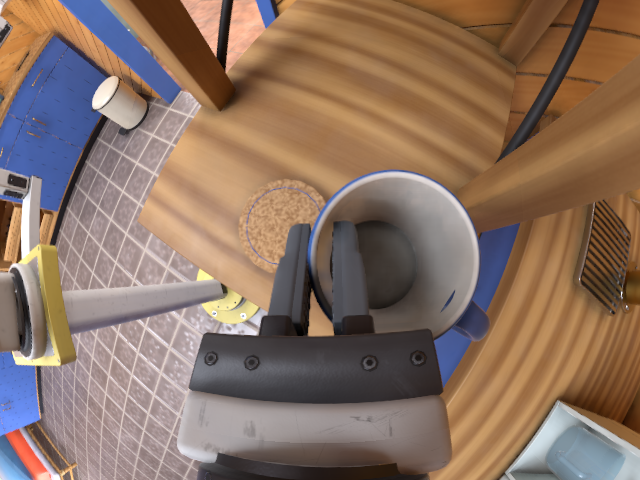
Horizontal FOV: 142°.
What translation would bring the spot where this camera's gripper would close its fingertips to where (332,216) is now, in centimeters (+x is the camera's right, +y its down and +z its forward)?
(0.4, -0.8, -1.0)

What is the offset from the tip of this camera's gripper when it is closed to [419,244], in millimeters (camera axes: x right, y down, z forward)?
(70, 6, 46)

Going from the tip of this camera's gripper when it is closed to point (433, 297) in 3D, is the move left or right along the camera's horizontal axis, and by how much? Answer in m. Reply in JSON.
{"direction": "right", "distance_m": 0.063}

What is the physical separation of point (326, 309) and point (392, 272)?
10.1cm

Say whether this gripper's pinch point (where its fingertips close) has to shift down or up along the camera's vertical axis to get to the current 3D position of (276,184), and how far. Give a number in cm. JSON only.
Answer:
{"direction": "up", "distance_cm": 5.0}

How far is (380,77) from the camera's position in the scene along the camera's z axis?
24.7cm

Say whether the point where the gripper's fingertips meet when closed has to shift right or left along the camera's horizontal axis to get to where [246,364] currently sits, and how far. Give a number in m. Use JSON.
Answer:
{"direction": "left", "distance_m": 0.022}

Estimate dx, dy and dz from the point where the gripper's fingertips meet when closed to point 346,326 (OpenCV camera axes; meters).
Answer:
(0.007, 0.030, -0.051)

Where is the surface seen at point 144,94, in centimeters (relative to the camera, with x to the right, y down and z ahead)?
(-130.4, -108.1, 139.9)

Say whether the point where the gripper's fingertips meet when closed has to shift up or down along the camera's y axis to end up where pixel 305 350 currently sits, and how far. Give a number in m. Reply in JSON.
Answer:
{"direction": "down", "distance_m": 0.032}

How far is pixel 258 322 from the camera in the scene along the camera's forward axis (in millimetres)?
1177

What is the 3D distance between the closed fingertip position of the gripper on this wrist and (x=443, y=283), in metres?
0.073

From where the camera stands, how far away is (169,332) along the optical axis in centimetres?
121.2

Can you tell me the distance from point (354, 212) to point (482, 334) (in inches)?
4.02

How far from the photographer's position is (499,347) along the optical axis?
25.0 cm

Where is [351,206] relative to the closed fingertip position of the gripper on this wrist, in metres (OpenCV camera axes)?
(0.015, -0.015, 0.007)

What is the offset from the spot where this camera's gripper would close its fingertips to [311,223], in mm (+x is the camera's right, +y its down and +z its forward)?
(-9, -12, 102)

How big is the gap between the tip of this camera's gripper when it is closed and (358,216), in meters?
0.051

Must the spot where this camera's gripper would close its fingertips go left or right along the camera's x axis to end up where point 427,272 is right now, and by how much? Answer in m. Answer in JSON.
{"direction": "right", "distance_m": 0.071}

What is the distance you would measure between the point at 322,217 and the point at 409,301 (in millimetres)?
99
